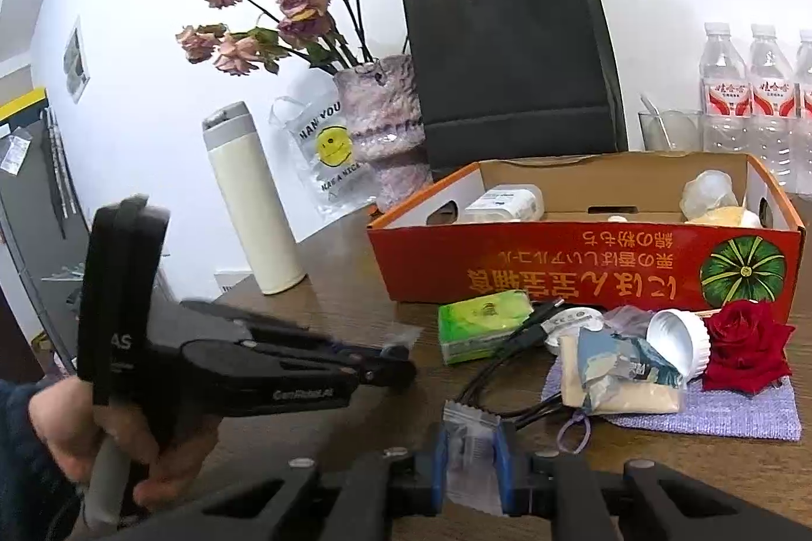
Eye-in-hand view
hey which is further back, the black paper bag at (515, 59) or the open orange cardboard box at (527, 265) the black paper bag
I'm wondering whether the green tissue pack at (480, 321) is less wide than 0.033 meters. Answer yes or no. no
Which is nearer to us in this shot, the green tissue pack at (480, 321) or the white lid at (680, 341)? the white lid
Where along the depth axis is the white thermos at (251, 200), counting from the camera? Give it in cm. 42.0 centimeters
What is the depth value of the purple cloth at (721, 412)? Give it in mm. 194 millimeters
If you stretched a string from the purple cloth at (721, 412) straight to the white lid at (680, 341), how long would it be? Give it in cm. 4.4 centimeters
